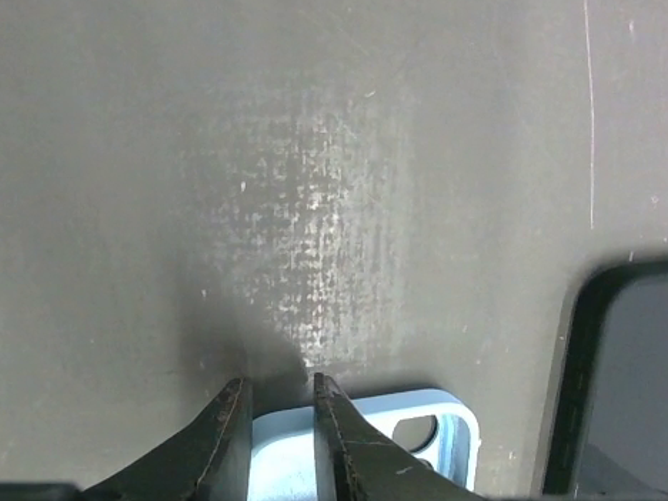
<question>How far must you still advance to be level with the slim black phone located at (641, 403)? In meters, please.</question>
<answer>0.019</answer>
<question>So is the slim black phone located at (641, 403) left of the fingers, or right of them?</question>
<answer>right</answer>
